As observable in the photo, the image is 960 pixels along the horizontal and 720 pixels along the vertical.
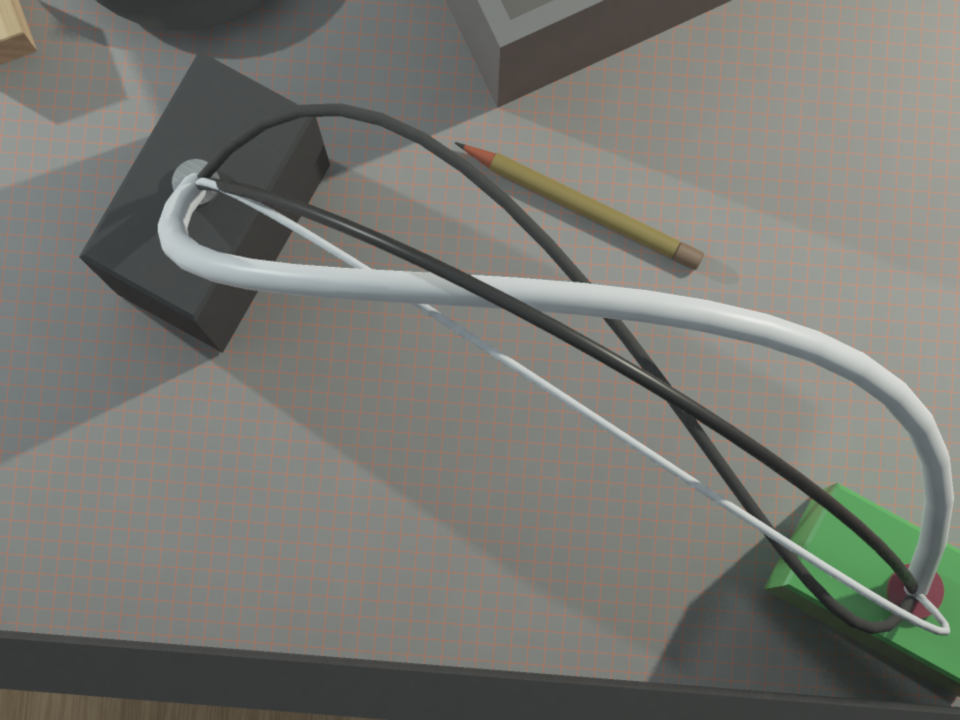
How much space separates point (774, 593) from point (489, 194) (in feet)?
1.05

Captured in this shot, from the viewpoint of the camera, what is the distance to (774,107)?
3.822 feet

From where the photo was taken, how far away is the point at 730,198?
115.9 cm

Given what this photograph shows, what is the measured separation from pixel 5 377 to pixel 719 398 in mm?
366

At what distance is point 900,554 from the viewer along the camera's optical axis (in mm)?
1063

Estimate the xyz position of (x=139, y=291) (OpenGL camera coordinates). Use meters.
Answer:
(-0.158, 0.032, -1.039)

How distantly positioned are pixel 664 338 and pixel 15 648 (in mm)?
402

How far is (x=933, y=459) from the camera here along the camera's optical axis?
3.165 feet

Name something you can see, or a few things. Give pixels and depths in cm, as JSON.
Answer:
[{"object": "pen", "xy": [587, 206], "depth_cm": 114.8}]

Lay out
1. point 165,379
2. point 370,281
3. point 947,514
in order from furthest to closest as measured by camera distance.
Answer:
point 165,379 → point 947,514 → point 370,281

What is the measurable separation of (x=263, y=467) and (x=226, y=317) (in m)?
0.09

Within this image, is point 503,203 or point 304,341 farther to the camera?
point 304,341

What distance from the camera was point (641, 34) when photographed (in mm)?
1153

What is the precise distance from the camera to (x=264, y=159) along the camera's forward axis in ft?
3.41

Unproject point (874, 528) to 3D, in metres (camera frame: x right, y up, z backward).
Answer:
(0.188, -0.080, -1.064)

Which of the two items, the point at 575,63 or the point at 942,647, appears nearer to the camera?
the point at 942,647

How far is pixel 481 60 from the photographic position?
1138 mm

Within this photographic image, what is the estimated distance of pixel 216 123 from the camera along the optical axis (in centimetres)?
104.3
